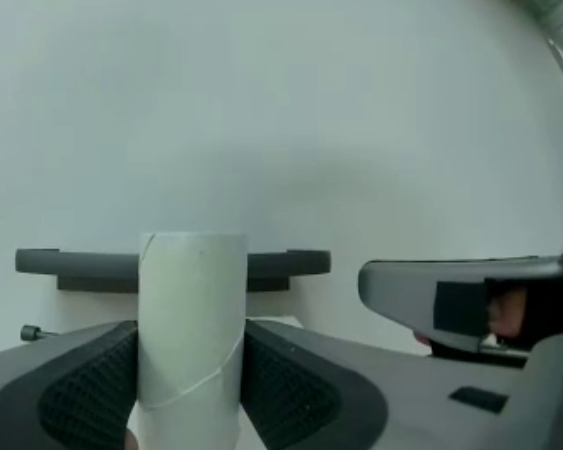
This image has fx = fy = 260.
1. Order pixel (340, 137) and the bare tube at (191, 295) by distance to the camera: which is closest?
The bare tube at (191, 295).
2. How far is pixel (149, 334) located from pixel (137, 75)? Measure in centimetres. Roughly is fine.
37 centimetres.
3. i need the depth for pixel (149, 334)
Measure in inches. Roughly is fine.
4 inches.
